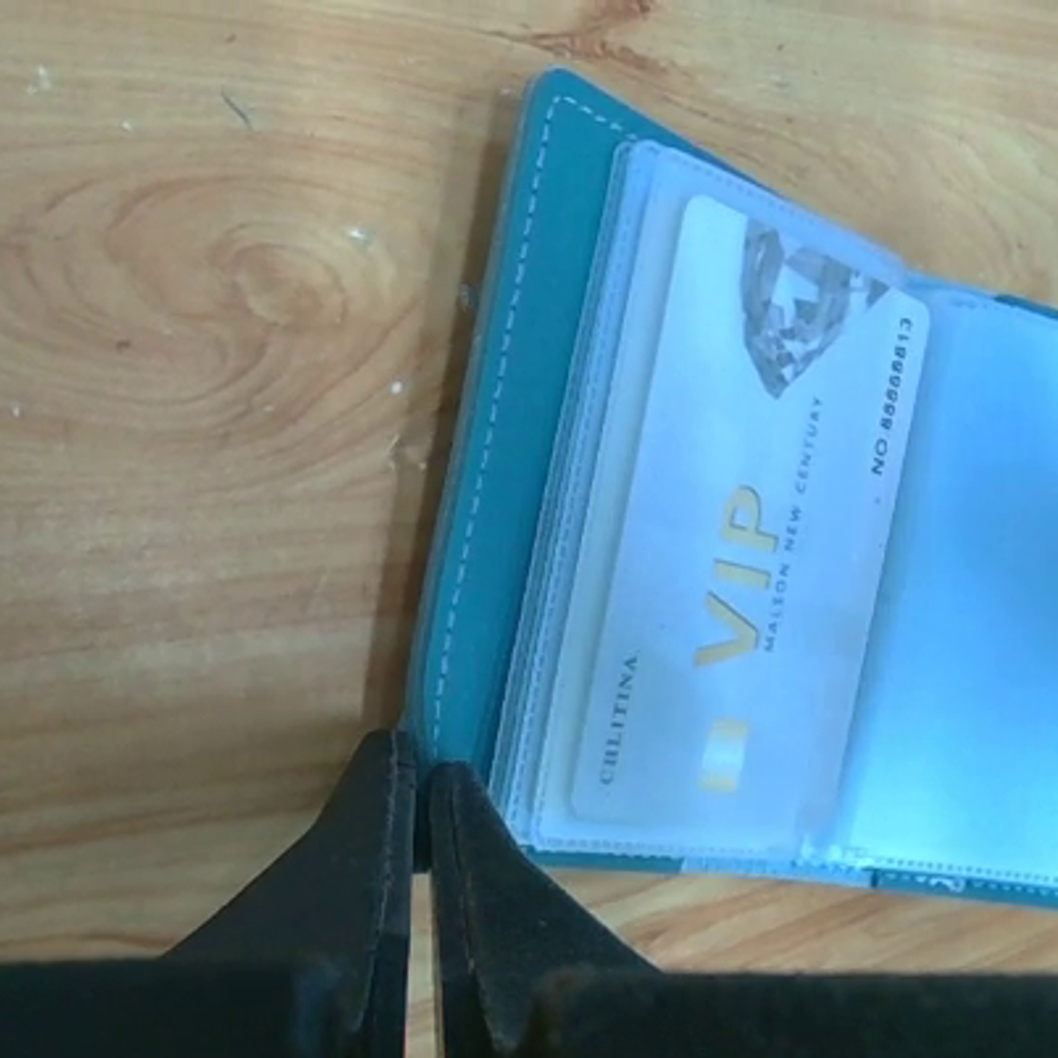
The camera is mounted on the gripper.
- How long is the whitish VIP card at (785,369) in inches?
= 3.5
